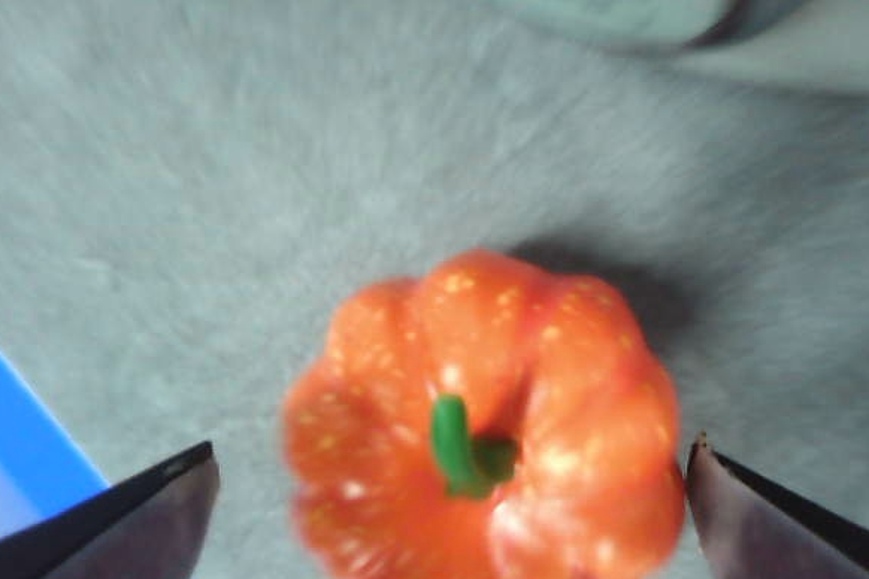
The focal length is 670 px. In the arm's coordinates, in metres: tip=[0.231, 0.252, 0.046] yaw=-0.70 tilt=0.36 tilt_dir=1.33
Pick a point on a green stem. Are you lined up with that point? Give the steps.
Green stem: at (462, 448)
Going straight down, the gripper lands at: (454, 460)
Gap right in the image ≈ 0.005 m
Gap up in the image ≈ 0.008 m
Image right, in the arm's axes = (cos(yaw), sin(yaw)) = (cos(-0.70), sin(-0.70)) = (0.765, -0.644)
Image up, in the arm's axes = (-sin(yaw), cos(yaw)) = (0.644, 0.765)
Move = gap right × image right + gap up × image up = 0.005 × (0.765, -0.644) + 0.008 × (0.644, 0.765) = (0.009, 0.003) m
Target = tip + move = (0.231, 0.252) + (0.009, 0.003) = (0.240, 0.255) m
Distance to move = √(0.009² + 0.003²) = 0.009 m
Lined up (within 0.02 m)? 0.009 < 0.02, so yes
